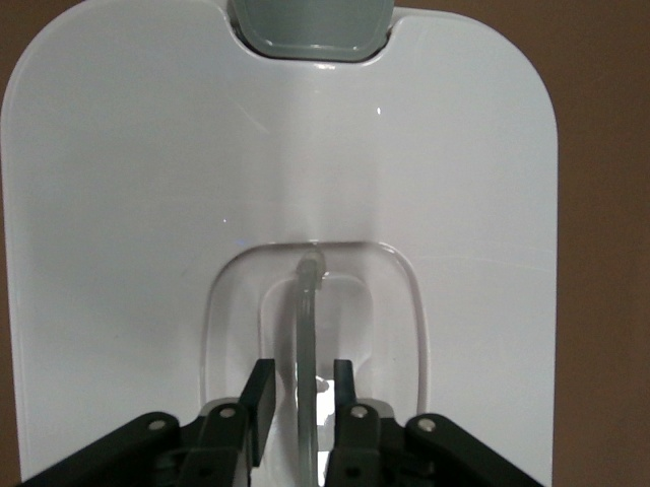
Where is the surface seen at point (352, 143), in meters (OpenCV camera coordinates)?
(0.010, -0.043, 0.161)

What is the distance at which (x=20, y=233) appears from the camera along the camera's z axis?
0.478 ft

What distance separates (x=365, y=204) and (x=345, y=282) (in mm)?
34

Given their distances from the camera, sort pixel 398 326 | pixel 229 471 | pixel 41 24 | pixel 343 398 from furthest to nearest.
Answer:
1. pixel 41 24
2. pixel 398 326
3. pixel 343 398
4. pixel 229 471

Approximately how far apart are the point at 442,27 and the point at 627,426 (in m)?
0.42

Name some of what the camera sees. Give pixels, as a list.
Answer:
- clear handle (304, 334)

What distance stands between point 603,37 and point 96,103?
41.3 cm

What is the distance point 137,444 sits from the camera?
0.333 ft

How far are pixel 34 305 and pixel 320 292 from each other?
0.11 metres

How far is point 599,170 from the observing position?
0.36m

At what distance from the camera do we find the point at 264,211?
0.16 meters

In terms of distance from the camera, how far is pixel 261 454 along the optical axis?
0.431 ft

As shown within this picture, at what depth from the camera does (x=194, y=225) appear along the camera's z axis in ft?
0.51

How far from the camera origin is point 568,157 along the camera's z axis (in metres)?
0.35

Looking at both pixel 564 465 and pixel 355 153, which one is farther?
pixel 564 465

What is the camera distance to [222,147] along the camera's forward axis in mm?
153

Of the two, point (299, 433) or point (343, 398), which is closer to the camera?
point (343, 398)

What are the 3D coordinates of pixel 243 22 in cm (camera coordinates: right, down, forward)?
(-3.2, -8.5, 14.7)
